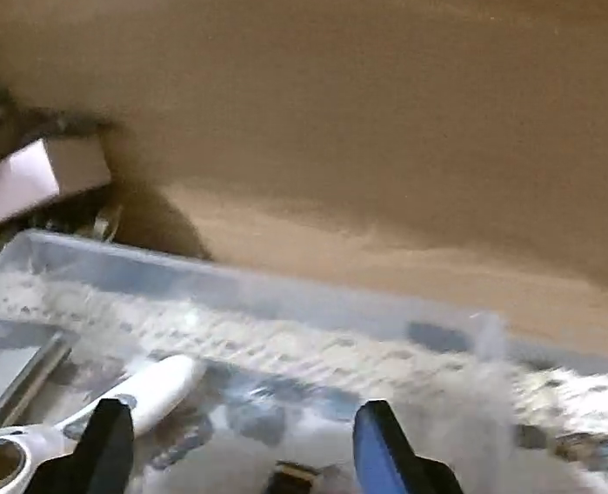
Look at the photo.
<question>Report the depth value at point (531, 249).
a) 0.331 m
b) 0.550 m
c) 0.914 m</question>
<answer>a)</answer>
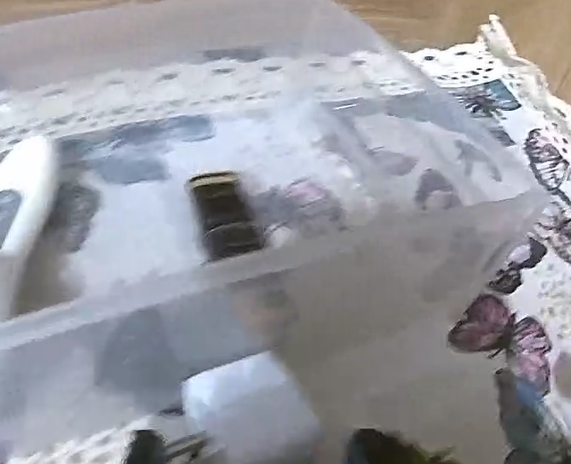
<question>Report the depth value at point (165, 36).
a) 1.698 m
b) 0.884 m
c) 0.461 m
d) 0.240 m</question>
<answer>d)</answer>
